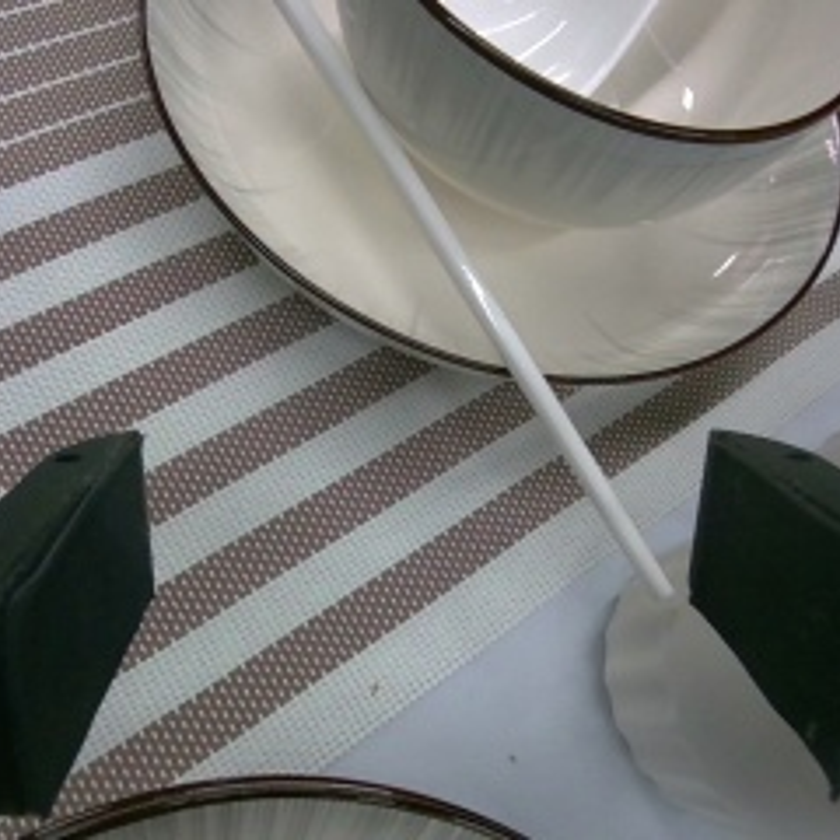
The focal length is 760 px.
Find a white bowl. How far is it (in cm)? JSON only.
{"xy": [589, 110], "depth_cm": 12.8}
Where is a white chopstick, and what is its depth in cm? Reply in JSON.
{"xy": [323, 54], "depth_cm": 16.6}
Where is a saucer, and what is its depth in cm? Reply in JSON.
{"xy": [635, 299], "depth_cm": 19.6}
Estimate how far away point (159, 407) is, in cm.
17.1
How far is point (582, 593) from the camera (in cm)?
17.6
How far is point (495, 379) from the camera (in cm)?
19.1
